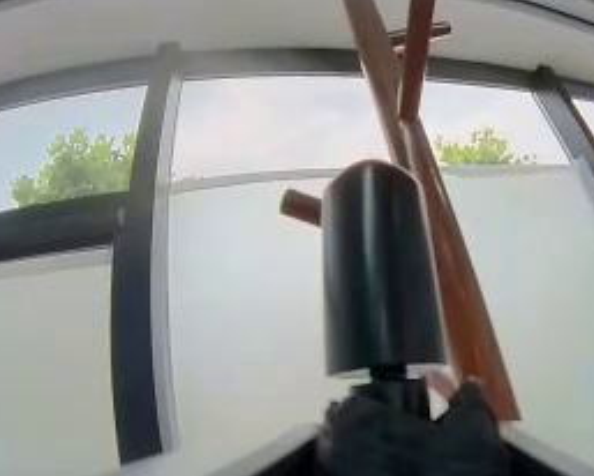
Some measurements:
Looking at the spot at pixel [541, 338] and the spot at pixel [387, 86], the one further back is the spot at pixel [541, 338].
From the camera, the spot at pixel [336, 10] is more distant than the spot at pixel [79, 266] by 20.6 centimeters.
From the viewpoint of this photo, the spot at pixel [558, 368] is 82.4 centimeters away.
